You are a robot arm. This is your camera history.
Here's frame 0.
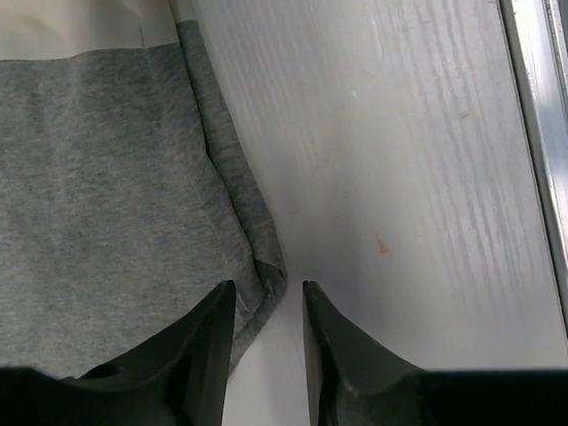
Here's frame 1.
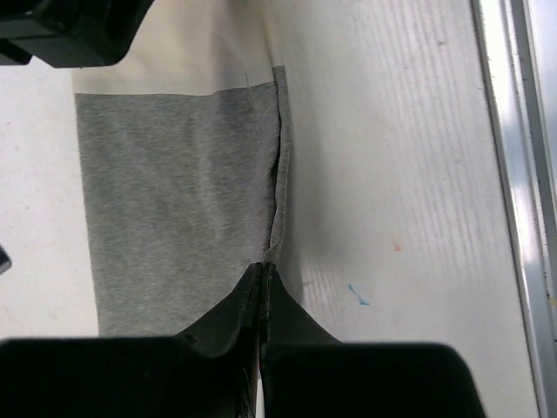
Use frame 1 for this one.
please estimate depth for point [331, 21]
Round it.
0.17 meters.
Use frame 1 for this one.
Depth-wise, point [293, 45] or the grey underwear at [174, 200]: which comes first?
Point [293, 45].
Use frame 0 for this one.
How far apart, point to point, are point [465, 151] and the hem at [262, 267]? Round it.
0.09 meters.
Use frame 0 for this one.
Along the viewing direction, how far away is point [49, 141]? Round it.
0.17 meters.
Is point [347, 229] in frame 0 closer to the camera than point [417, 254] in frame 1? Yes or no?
Yes.
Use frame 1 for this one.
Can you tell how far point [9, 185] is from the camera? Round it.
0.24 meters.
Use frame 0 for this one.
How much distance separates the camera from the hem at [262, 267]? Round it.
0.16 meters.
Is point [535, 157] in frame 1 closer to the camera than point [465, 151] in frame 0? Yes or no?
No.
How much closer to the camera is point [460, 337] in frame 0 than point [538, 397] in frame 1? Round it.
0.04 meters.
